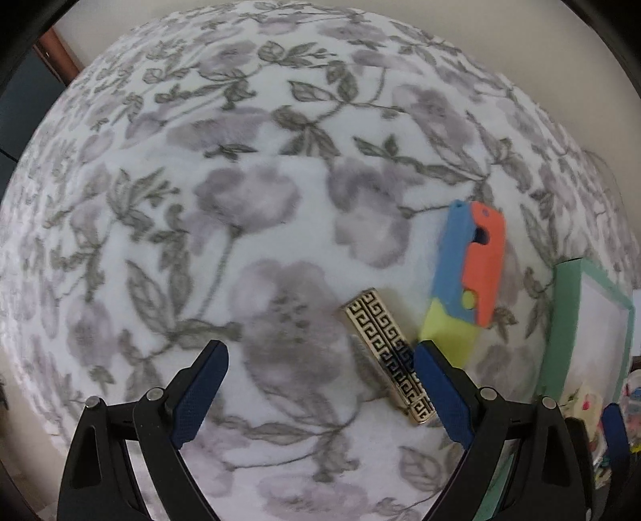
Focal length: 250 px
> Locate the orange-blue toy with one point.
(469, 267)
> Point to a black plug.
no black plug visible
